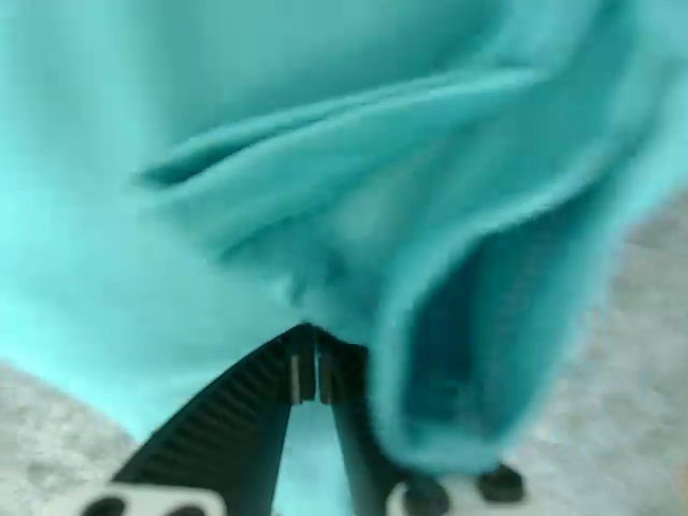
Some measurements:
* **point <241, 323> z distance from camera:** 13.8 cm.
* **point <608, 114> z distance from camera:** 11.1 cm.
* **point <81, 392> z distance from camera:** 14.4 cm.
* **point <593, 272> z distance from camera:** 12.8 cm.
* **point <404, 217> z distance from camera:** 12.6 cm.
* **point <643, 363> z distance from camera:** 14.7 cm.
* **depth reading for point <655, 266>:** 13.1 cm.
